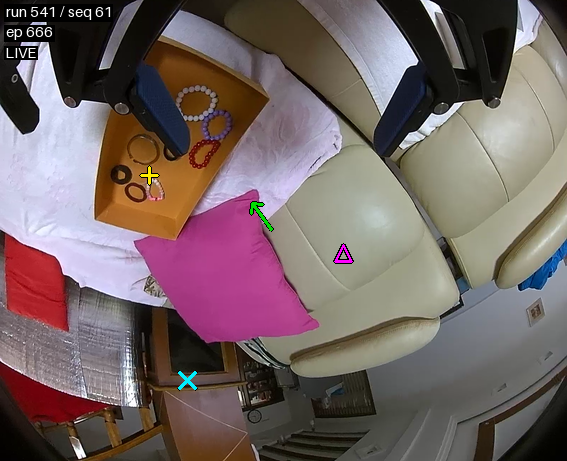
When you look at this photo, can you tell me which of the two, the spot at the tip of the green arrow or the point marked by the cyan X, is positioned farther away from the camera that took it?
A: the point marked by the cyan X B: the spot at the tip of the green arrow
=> A
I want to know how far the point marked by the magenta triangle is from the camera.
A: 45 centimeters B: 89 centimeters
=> A
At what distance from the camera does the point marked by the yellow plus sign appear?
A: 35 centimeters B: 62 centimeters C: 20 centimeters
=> A
